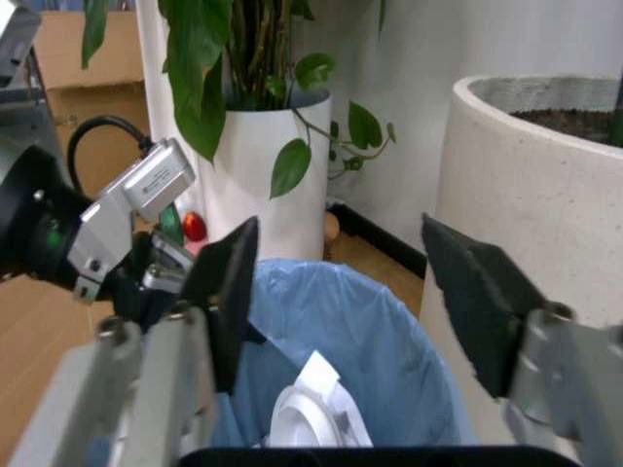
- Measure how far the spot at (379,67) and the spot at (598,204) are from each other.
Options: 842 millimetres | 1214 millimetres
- 842 millimetres
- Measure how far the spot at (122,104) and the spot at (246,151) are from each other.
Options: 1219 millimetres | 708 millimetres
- 708 millimetres
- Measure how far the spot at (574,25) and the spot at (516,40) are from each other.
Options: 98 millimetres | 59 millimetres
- 98 millimetres
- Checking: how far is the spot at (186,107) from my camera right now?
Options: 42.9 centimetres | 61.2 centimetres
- 61.2 centimetres
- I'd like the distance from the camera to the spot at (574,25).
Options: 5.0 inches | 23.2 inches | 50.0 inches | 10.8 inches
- 23.2 inches
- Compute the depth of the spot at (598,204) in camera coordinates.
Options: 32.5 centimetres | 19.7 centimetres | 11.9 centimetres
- 19.7 centimetres
